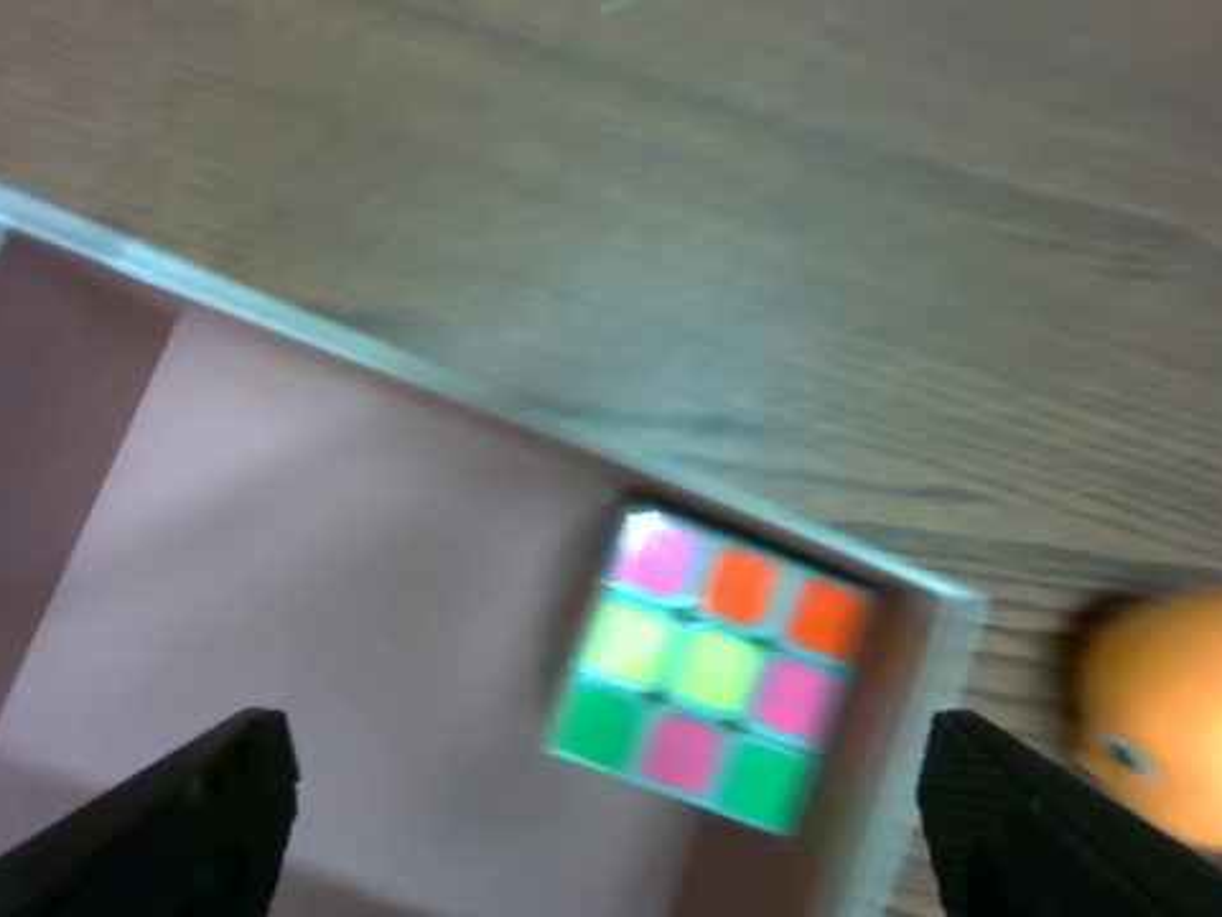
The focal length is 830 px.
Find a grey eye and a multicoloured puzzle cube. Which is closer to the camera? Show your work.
Grey eye: at (1123, 752), depth ≈ 21.1 cm
Multicoloured puzzle cube: at (711, 671), depth ≈ 17.7 cm
Depths: 17.7 < 21.1
Closer to the camera: multicoloured puzzle cube
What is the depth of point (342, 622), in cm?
22.6
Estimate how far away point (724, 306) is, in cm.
24.4
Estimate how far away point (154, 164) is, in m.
0.231
